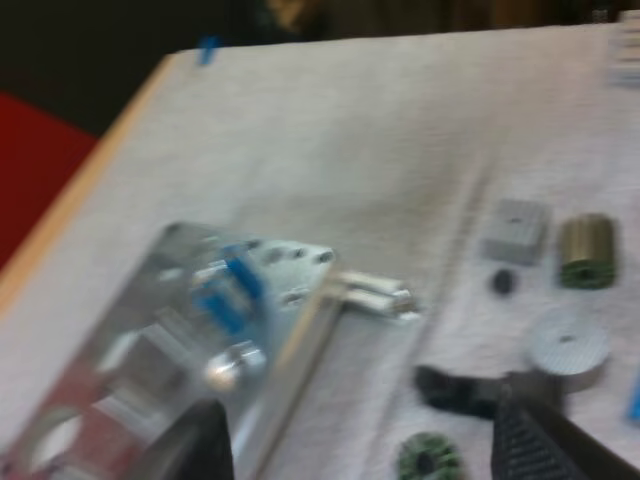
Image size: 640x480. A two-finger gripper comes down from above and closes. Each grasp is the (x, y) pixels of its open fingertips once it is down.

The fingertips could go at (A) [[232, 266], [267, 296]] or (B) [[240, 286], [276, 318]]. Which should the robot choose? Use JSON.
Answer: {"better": "A", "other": "blocked"}

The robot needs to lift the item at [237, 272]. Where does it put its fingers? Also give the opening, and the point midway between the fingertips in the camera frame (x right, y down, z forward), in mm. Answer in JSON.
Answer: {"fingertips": [[244, 295], [259, 266]], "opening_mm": 26, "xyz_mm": [-58, 22, 441]}

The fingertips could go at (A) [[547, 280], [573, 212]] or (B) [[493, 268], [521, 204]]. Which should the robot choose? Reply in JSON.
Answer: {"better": "B", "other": "slips"}

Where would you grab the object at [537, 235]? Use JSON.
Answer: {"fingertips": [[495, 275], [540, 201]]}

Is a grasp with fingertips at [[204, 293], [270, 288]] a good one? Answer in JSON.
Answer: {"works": false, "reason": "slips"}

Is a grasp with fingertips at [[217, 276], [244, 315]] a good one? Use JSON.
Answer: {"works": false, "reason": "blocked"}

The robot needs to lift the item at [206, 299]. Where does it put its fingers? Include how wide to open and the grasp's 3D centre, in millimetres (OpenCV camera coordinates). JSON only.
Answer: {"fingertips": [[205, 316], [247, 308]], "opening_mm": 32, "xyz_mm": [-75, 44, 431]}

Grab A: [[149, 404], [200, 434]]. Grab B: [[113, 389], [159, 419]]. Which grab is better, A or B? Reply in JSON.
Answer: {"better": "B", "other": "finger_hits_object"}

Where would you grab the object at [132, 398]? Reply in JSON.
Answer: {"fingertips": [[105, 424], [166, 389]]}

